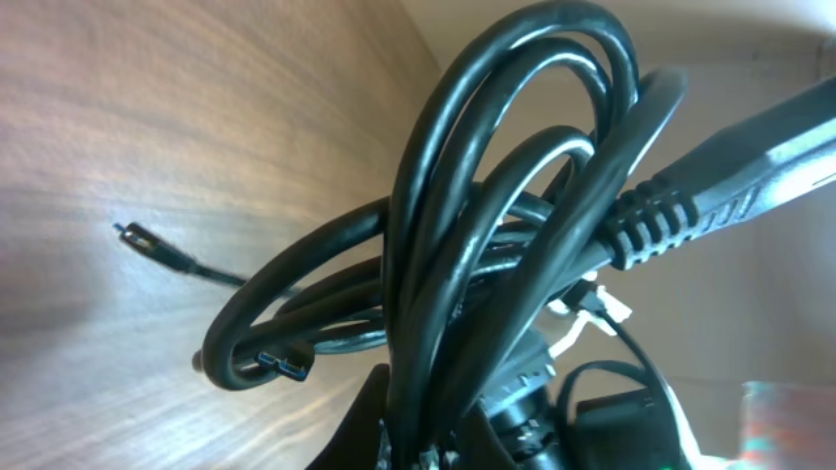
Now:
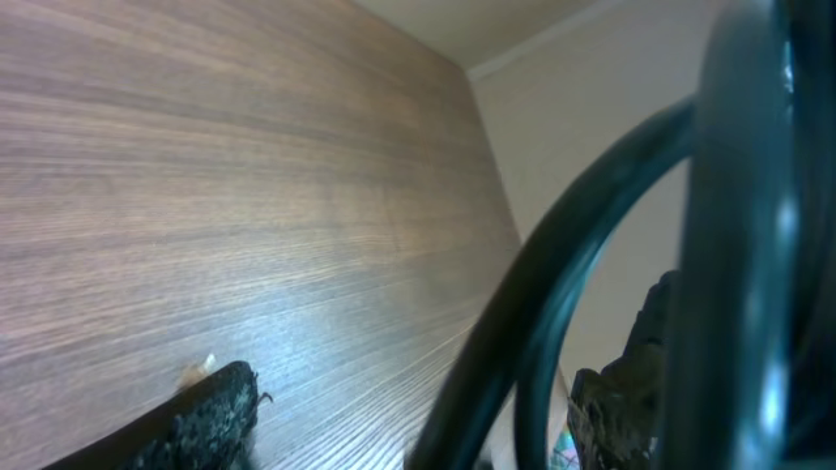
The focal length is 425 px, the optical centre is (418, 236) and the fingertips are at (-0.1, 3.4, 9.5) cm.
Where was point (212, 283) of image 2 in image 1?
[158, 179]
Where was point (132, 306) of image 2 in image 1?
[72, 171]
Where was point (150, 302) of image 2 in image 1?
[93, 174]
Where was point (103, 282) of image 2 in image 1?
[51, 135]
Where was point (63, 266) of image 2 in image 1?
[13, 100]
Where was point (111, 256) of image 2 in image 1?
[67, 110]
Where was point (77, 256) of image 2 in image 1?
[33, 97]
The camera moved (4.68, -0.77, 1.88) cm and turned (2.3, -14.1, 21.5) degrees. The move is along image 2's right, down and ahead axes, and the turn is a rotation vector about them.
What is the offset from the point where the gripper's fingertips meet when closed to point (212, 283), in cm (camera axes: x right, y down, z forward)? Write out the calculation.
Same point in image 1: (158, 179)
Lens distortion: small
Corrected for the turn = (158, 179) rotated by (-2.3, 14.1, -21.5) degrees = (284, 271)
Shift in x = 284 - 212 = 72 px
Pixels from centre = 284 - 418 = -134 px
Depth = (focal length * move right - pixels from centre * move ahead) / shift = (425 * 4.68 - (-134) * 1.88) / 72 = (1989 - (-251.92)) / 72 = 2240.92 / 72 = 31.1 cm
Right of the camera = (x - centre x) * depth / focal length = (212 - 418) * 31.1 / 425 = -15.1 cm
Down from the camera = (y - centre y) * depth / focal length = (283 - 236) * 31.1 / 425 = 3.4 cm
From the fingertips = (right, down, depth) - fingertips = (-15.1, 3.4, 31.1) - (-0.1, 3.4, 9.5) = (-15.0, 0.0, 21.6) cm
If I closed now, would that point be between the fingertips? no
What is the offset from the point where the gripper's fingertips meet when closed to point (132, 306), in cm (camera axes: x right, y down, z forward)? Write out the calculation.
Same point in image 1: (72, 171)
Lens distortion: small
Corrected for the turn = (72, 171) rotated by (-2.3, 14.1, -21.5) degrees = (221, 291)
Shift in x = 221 - 132 = 89 px
Pixels from centre = 221 - 418 = -197 px
Depth = (focal length * move right - pixels from centre * move ahead) / shift = (425 * 4.68 - (-197) * 1.88) / 89 = (1989 - (-370.36)) / 89 = 2359.36 / 89 = 26.5 cm
Right of the camera ≈ -18.1 cm
Down from the camera ≈ 4.4 cm
From the fingertips = (right, down, depth) - fingertips = (-18.1, 4.4, 26.5) - (-0.1, 3.4, 9.5) = (-18.0, 1.0, 17.0) cm
If I closed now, would that point be between the fingertips? no
